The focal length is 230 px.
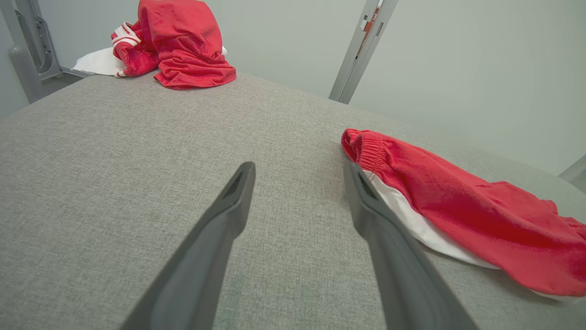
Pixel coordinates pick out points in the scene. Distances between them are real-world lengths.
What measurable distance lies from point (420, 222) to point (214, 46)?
0.360 m

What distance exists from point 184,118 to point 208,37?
0.513 ft

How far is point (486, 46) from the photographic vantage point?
2.000ft

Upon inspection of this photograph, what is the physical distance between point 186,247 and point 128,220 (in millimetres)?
134

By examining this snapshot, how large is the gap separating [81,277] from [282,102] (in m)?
0.298

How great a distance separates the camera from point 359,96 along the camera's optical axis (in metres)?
0.739

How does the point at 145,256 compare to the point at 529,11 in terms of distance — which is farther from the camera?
the point at 529,11

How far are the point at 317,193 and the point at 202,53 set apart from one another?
26.0cm

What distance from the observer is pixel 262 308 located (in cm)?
14.5

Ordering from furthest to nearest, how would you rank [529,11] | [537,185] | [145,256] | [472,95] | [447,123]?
[447,123] → [472,95] → [529,11] → [537,185] → [145,256]

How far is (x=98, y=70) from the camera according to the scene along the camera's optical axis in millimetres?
316

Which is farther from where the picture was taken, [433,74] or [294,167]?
[433,74]

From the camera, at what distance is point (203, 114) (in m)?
0.274

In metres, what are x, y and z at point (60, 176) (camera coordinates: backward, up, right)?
(-0.171, -0.015, -0.188)

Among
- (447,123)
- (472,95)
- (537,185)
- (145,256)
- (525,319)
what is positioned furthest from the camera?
(447,123)

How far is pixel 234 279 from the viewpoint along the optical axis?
15.2cm

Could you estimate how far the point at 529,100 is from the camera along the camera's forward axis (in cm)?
68.4

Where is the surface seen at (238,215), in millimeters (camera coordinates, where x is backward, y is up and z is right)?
(-82, -21, -20)

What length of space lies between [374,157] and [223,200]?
200 mm

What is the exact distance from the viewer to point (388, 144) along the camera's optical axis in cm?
25.8

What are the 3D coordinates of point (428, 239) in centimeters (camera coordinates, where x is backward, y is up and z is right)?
(-21.0, -7.8, 13.0)

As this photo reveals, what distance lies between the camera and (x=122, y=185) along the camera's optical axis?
0.179 m
